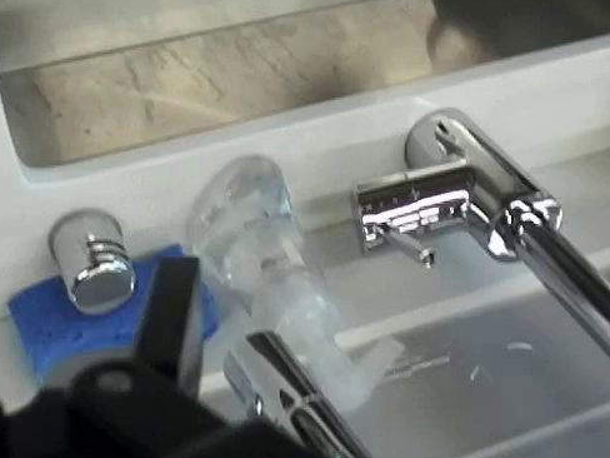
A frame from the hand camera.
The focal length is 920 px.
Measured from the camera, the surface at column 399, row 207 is 21.7 inches away.
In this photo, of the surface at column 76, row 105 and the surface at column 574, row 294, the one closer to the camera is the surface at column 574, row 294.
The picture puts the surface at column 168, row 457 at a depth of 3.8 inches.
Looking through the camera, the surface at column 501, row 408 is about 21.1 inches away.
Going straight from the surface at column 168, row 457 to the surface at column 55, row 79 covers 23.4 inches.
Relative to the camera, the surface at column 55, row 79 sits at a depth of 25.6 inches.
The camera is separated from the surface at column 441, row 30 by 28.0 inches.
